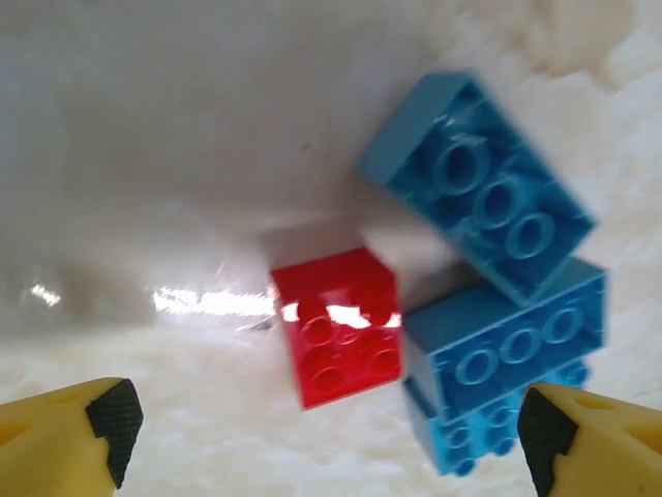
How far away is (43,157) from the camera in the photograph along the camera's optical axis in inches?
3.60

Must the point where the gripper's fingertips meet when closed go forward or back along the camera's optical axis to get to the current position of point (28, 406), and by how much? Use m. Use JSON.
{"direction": "back", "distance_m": 0.018}

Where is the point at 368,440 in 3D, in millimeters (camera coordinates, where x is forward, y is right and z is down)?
(155, 17, 72)

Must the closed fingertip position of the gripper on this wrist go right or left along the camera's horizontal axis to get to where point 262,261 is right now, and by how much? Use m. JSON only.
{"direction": "left", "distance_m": 0.018}

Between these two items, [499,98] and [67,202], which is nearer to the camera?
[67,202]

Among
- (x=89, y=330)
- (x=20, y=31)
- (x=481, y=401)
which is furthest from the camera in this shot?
(x=481, y=401)

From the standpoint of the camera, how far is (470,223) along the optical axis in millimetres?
108

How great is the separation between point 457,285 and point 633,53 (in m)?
0.090

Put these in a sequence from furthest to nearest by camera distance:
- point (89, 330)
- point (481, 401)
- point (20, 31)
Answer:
point (481, 401) → point (89, 330) → point (20, 31)

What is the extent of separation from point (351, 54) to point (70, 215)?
0.080m

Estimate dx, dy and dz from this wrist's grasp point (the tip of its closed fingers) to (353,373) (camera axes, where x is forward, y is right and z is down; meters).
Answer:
(0.023, 0.008, 0.000)

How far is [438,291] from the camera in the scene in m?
0.138

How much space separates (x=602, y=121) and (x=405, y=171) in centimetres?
8.2

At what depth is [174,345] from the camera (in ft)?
0.386

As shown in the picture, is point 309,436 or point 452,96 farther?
point 309,436

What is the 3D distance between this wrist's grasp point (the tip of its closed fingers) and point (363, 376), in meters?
0.027

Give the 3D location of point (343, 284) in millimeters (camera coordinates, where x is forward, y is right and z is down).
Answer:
(106, 5, 8)

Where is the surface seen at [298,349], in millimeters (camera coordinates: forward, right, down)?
(107, -7, 26)

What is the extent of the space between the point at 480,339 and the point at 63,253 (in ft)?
0.395

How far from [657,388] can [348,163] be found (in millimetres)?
205

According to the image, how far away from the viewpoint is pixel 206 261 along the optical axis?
0.111 metres

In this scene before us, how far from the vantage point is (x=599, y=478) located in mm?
68

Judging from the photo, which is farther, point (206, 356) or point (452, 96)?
point (206, 356)

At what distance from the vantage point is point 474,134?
0.099 m

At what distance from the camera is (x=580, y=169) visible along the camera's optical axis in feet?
0.448

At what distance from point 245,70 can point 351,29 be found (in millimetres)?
28

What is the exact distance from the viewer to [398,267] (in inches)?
5.12
